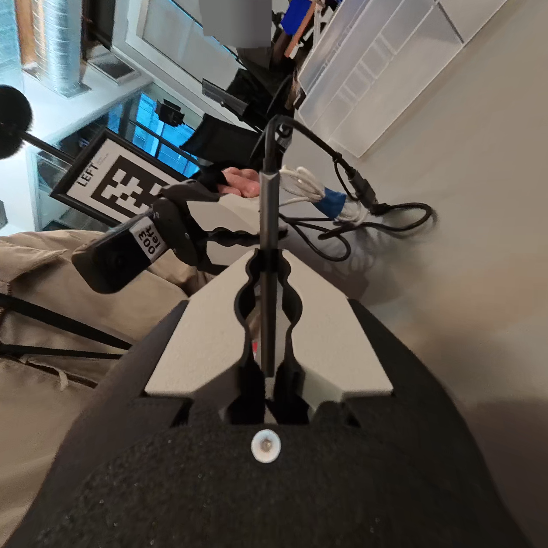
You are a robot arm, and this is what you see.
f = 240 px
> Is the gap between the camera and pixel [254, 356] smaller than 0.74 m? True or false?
true
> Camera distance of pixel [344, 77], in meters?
I'd estimate 0.261 m.
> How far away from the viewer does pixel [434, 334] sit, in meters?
0.148 m or so.
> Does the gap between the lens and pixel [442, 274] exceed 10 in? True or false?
false
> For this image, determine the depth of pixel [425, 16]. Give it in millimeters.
It's roughly 230 mm from the lens.
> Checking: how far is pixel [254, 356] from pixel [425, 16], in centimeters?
About 38.9 cm, straight-line.
